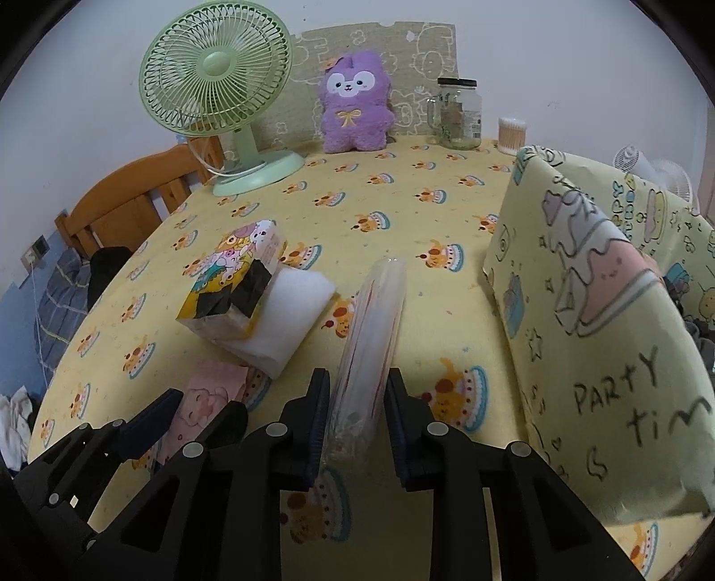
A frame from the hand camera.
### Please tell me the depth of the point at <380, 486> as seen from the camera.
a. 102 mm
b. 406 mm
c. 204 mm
a.

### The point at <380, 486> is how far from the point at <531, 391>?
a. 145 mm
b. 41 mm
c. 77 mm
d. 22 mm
c.

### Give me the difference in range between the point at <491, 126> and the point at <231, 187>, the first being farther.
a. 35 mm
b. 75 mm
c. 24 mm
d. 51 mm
b.

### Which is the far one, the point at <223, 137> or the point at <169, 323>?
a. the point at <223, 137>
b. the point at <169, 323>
a.

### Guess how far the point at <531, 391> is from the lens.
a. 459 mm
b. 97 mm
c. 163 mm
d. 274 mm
b.

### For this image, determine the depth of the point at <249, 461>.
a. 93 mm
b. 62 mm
b.

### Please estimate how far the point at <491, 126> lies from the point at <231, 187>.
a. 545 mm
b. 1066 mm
a.

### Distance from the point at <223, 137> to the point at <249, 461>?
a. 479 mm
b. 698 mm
b.

